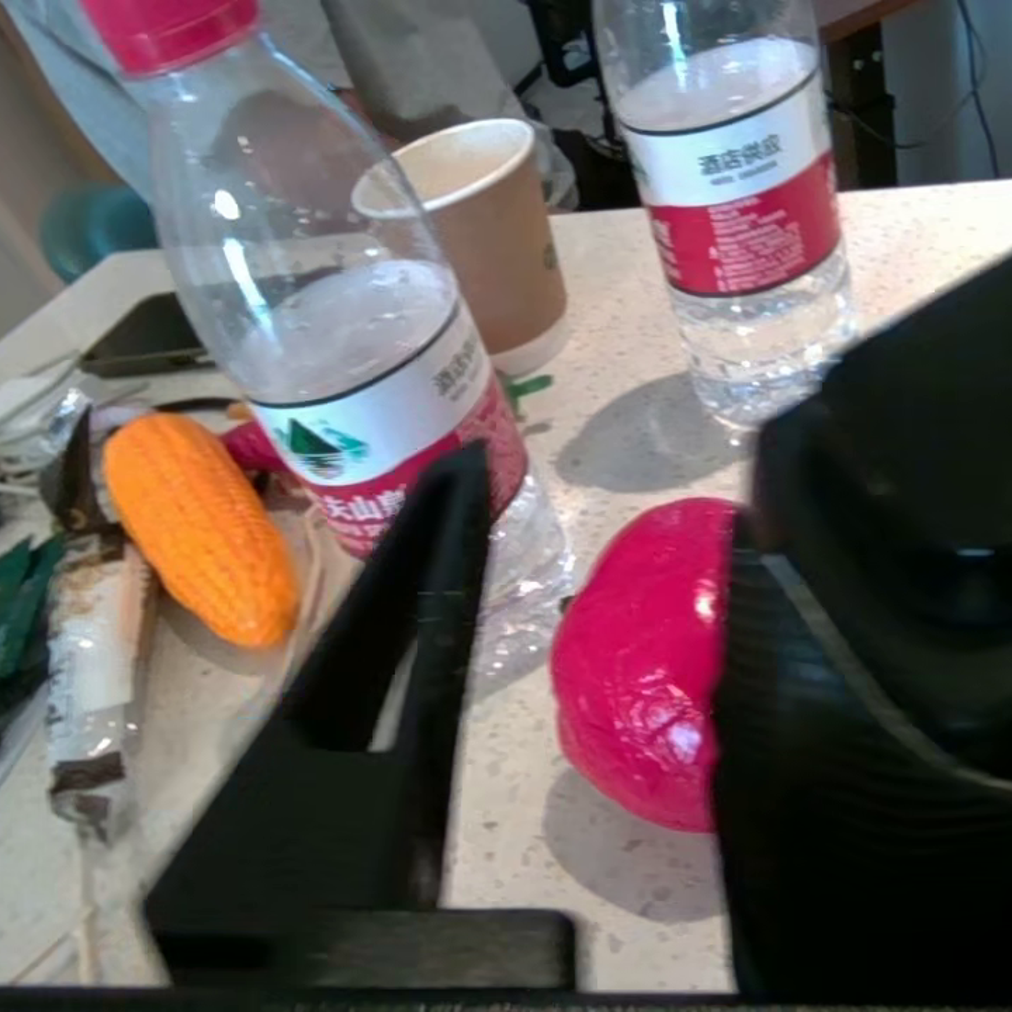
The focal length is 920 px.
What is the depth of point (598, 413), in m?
0.386
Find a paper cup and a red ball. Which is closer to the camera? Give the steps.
Paper cup: at (468, 163), depth ≈ 40.6 cm
Red ball: at (637, 641), depth ≈ 20.5 cm
Comparison: 20.5 < 40.6
Answer: red ball
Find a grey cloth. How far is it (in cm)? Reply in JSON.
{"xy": [401, 51], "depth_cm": 76.2}
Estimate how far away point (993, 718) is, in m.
0.053
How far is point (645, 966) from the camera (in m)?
0.220
